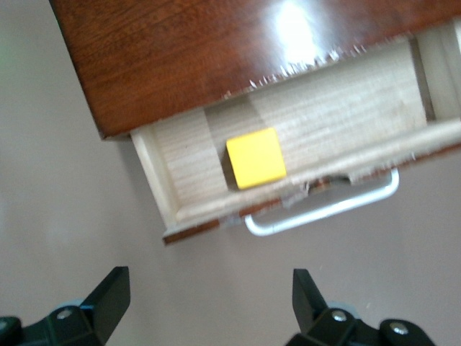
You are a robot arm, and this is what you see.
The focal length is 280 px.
What's the depth to the white handle at pixel (375, 194), in millimetres? 290 millimetres
What does the yellow block at pixel (255, 151) measure across, in millimetres? 49 millimetres
From where this photo was taken, how far away is the yellow block at pixel (255, 151), in millimetres? 269 millimetres
